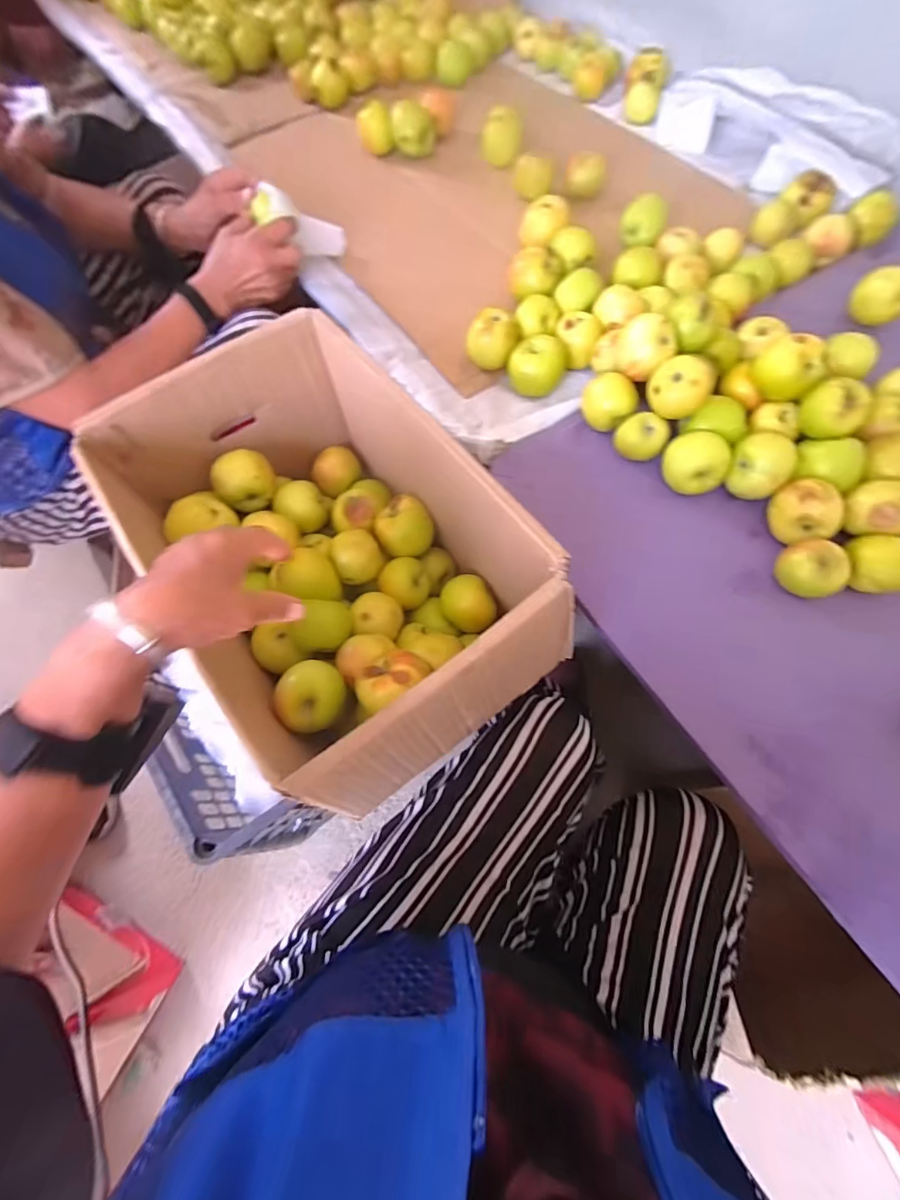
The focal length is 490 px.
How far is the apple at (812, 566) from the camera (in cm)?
47.7
